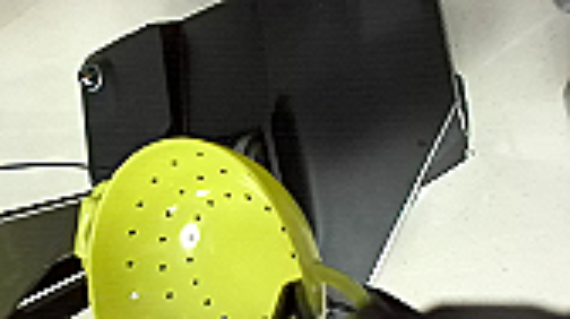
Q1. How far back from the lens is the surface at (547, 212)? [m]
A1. roughly 0.592 meters

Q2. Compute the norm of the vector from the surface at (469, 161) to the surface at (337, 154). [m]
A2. roughly 0.376 meters

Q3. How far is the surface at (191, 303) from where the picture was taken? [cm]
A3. roughly 17.4 centimeters

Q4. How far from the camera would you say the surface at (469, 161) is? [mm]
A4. roughly 624 millimeters

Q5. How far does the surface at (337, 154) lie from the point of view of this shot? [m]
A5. roughly 0.408 meters

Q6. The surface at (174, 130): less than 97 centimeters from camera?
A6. yes

